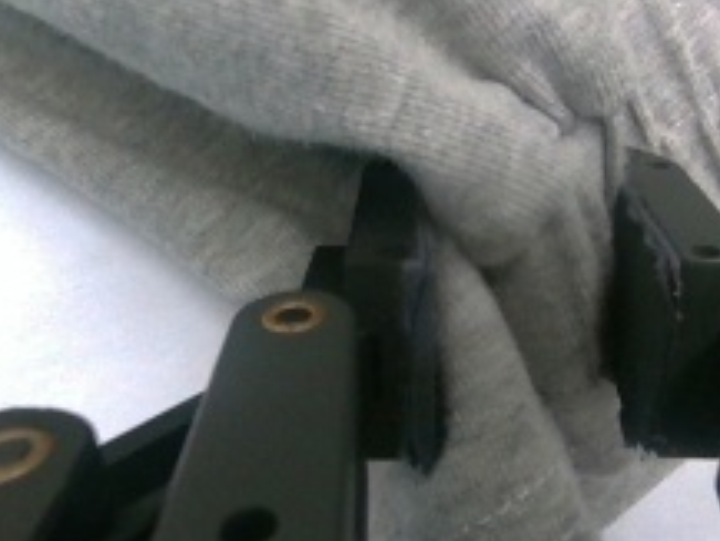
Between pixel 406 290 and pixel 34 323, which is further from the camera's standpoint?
pixel 34 323

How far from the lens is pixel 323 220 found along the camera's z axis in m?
0.097

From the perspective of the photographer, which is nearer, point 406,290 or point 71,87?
point 406,290

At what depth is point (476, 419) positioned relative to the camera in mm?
84

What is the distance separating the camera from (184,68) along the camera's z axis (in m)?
0.089

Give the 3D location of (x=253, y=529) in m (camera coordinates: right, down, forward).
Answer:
(-0.008, 0.019, 0.055)

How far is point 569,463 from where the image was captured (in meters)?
0.088

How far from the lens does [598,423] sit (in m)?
0.094

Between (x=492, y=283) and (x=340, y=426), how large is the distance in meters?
0.036

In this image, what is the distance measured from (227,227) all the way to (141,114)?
18 mm

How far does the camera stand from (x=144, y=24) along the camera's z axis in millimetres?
88

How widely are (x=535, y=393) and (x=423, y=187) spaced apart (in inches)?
1.15

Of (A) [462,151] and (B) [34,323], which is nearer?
(A) [462,151]

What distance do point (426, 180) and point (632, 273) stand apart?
1.10 inches

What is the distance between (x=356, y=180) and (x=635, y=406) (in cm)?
4.6

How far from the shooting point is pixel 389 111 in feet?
0.273

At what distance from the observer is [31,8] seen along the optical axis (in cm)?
9.4

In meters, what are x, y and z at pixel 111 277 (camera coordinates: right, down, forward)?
(-0.034, 0.001, 0.106)

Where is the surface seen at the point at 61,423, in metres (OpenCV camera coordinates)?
(-0.025, 0.013, 0.065)

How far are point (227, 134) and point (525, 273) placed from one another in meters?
0.043

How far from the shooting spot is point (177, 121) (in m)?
0.098
